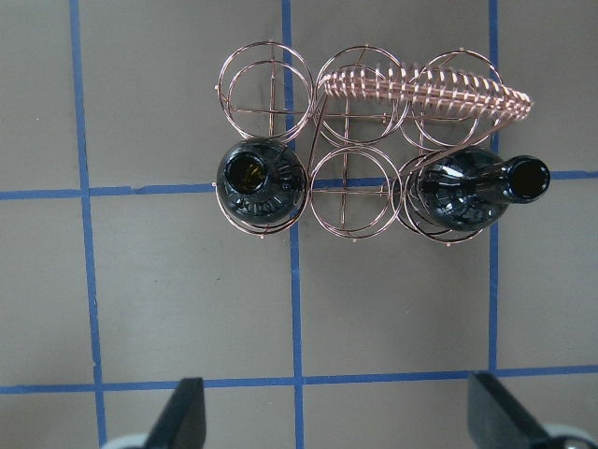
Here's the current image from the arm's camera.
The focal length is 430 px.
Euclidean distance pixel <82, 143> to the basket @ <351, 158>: 0.315 metres
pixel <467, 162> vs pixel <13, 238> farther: pixel <13, 238>
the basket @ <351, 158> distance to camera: 0.506 metres
